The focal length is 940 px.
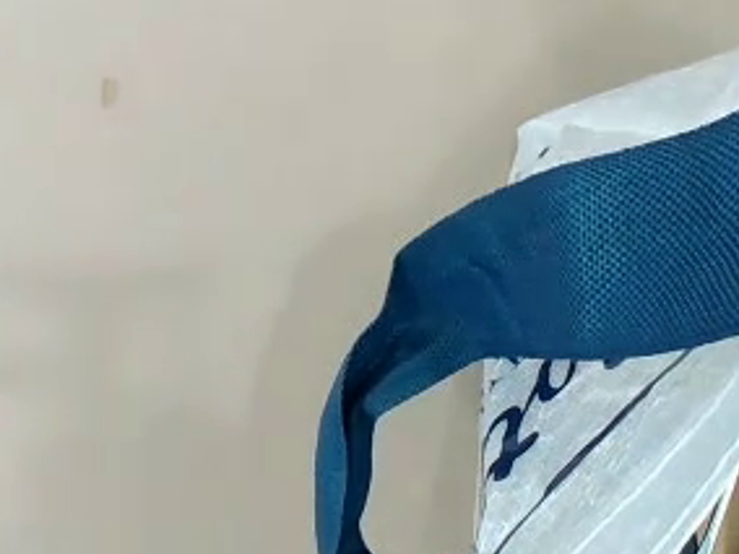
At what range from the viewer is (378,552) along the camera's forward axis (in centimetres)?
38.2

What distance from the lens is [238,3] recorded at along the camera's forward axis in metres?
0.382

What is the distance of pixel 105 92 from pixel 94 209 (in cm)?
4.8

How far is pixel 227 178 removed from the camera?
0.380m

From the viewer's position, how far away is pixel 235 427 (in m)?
0.378

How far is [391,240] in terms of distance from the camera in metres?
0.386

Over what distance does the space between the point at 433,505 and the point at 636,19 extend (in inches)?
9.03

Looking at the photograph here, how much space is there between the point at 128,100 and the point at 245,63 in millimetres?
50

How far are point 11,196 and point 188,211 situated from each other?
0.075 metres

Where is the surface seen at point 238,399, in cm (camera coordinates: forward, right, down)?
(37.8, -5.4, 4.9)

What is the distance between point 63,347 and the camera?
37.2 cm

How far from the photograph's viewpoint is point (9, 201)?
1.216ft

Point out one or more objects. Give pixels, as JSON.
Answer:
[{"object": "navy strap", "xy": [646, 250]}]

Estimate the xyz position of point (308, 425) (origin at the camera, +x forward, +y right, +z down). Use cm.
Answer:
(38.0, -2.6, 6.0)

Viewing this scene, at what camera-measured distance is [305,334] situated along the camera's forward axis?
38.2 cm
